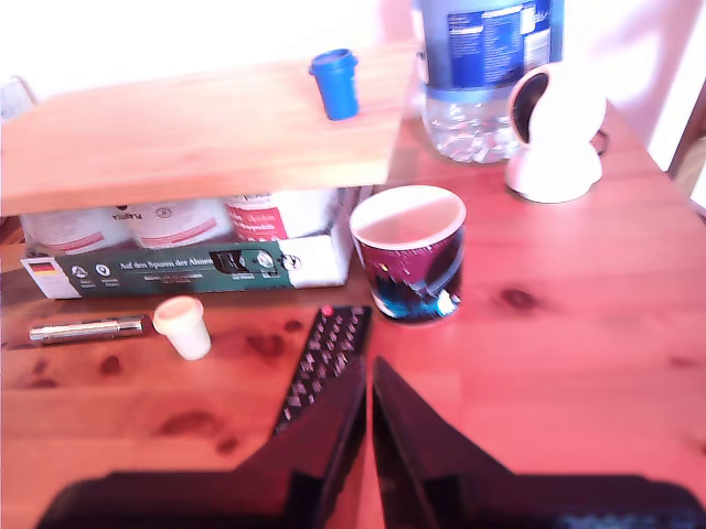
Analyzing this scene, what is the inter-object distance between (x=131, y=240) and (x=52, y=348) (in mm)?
119

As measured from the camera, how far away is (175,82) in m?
0.591

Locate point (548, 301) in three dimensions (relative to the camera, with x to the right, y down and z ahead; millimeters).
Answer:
(147, 29, 392)

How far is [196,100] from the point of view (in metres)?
0.511

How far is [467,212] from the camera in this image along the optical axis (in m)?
0.520

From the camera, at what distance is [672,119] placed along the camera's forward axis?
28.28 inches

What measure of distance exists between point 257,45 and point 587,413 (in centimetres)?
63.9

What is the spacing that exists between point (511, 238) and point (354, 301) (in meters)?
0.160

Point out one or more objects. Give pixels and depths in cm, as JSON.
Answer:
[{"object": "black remote control", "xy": [321, 368], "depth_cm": 34.3}]

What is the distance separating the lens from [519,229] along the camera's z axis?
478 millimetres

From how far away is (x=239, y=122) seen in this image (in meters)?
0.434

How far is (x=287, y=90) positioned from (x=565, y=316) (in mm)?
324

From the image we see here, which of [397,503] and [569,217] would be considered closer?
[397,503]

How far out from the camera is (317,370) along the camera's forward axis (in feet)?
1.123

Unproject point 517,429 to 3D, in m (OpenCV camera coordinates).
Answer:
(0.097, 0.101, 0.308)

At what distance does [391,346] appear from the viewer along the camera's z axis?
381mm

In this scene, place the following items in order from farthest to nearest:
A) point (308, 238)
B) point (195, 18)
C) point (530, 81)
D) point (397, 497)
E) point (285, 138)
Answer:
1. point (195, 18)
2. point (530, 81)
3. point (308, 238)
4. point (285, 138)
5. point (397, 497)

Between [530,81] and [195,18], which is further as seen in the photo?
[195,18]
